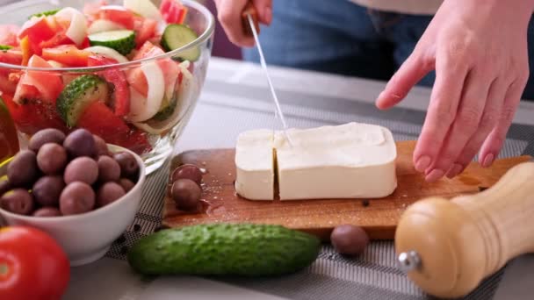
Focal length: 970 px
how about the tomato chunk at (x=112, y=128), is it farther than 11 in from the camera yes
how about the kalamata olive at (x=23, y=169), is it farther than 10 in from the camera yes
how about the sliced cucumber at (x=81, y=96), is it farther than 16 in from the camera yes
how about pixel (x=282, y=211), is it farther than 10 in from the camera yes
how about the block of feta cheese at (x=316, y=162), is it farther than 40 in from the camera no
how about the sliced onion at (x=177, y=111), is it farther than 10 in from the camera yes
